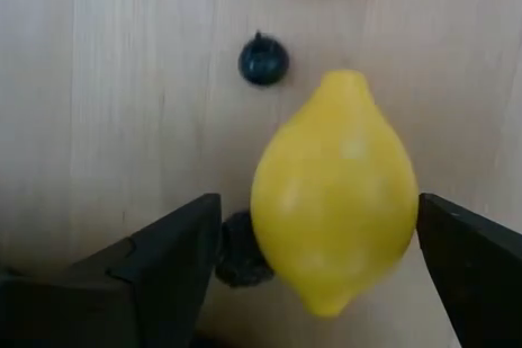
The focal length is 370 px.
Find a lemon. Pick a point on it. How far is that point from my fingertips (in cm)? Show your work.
Where the fingertips would meet: at (321, 213), depth ≈ 11.0 cm
Lemon: at (335, 190), depth ≈ 9.0 cm
Forward = object depth − fingertip depth = 9.0 − 11.0 = -2.0 cm
Right of the fingertips ≈ 0.2 cm
Down from the fingertips ≈ -0.9 cm
Distance = √(forward² + right² + down²) = √((-2.0)² + 0.2² + (-0.9)²) = 2.2 cm
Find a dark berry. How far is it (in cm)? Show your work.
Location: (261, 61)
Opposite edges: (253, 84), (275, 39)
Span in the image = √((275 − 253)² + (84 − 39)²) = 50 px
Real span ≈ 1.5 cm
Depth = focal length × real span ÷ span in the image = 370 × 1.5 ÷ 50 = 11.1 cm
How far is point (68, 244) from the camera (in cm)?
13.2
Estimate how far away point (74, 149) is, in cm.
12.6
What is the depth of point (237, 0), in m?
0.113
